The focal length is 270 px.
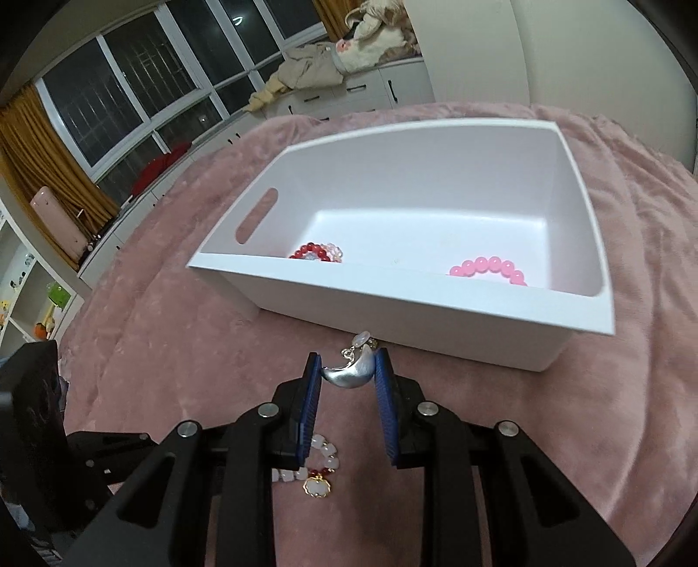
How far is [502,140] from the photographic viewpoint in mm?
164

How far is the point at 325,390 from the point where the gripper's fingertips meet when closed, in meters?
0.076

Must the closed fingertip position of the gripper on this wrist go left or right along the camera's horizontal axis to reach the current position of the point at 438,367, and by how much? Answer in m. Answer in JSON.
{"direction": "right", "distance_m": 0.060}

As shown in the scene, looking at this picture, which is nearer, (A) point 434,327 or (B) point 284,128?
(A) point 434,327

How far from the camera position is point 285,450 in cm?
6.5

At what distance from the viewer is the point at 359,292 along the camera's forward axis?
0.374 feet

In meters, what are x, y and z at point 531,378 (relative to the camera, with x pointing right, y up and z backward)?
(0.118, -0.057, -0.138)

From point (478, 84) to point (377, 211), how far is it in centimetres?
85.9

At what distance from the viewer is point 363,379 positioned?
4.88 inches

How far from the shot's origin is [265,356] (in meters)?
0.232

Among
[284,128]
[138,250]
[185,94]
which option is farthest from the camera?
[185,94]

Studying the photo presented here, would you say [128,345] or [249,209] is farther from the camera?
[128,345]

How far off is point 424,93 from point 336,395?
4.715 feet

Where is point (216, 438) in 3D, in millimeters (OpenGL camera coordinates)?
(-43, -48, -69)

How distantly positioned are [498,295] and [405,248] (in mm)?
169

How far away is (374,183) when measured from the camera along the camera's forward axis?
26.6 centimetres

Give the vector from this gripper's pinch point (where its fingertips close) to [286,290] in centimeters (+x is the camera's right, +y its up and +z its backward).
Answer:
(-4.4, 3.6, -5.1)

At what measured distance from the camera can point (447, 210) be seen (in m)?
0.252

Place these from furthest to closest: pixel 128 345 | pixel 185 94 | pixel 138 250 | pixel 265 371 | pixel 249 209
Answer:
1. pixel 185 94
2. pixel 138 250
3. pixel 128 345
4. pixel 249 209
5. pixel 265 371

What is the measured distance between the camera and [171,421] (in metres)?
0.214

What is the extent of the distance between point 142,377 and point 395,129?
16.15 inches

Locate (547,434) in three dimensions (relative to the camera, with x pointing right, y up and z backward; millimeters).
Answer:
(117, -85, -108)

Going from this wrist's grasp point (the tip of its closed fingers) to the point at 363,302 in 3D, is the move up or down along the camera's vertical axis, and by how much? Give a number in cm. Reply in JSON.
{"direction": "up", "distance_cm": 3.0}

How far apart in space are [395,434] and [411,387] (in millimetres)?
24

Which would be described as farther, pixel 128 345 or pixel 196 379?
pixel 128 345

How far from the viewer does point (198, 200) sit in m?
0.476

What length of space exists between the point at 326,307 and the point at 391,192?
0.156m
